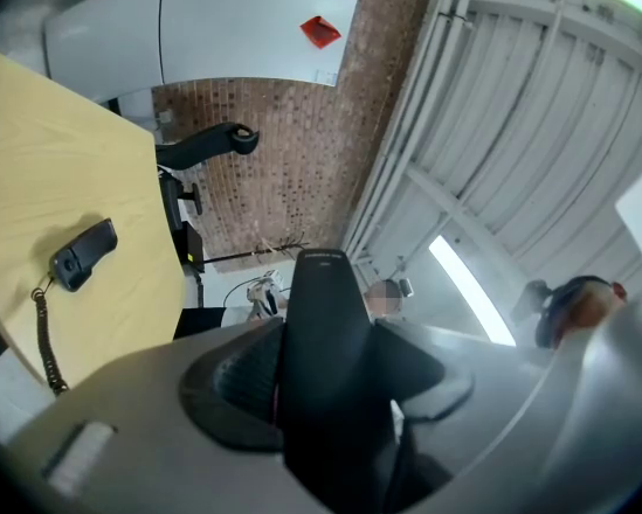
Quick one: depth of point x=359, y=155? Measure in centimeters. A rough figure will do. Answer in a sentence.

From the viewpoint of this photo, point x=359, y=155 is 171 centimeters away.

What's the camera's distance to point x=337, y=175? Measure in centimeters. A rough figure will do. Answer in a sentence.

Point x=337, y=175 is at a depth of 185 centimeters.

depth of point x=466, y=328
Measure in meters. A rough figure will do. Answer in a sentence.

Looking through the camera, point x=466, y=328 is about 1.58 meters away.

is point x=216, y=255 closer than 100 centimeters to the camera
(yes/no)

no

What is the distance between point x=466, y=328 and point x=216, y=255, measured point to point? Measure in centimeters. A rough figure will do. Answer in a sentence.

Going straight from point x=466, y=328 to point x=216, y=255 covers 318 centimeters.

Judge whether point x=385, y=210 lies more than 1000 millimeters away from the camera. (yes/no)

yes

